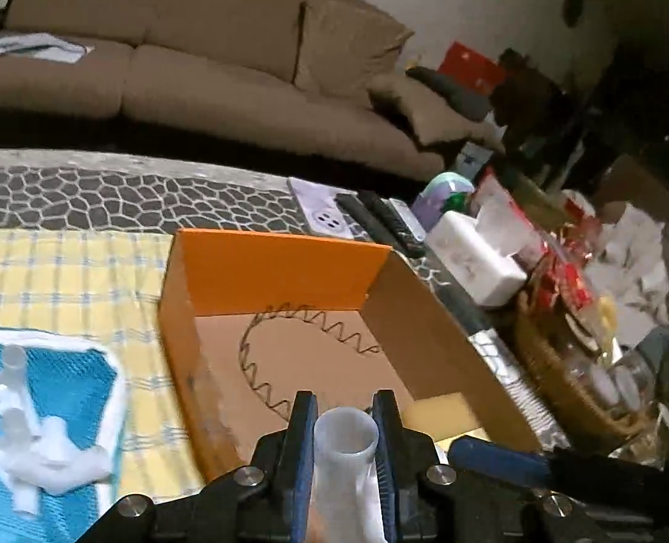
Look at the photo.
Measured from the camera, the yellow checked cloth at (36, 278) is 26.9 centimetres away.
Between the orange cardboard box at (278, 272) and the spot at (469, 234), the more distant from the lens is the spot at (469, 234).
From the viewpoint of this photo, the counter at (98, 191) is 40.2 centimetres away.
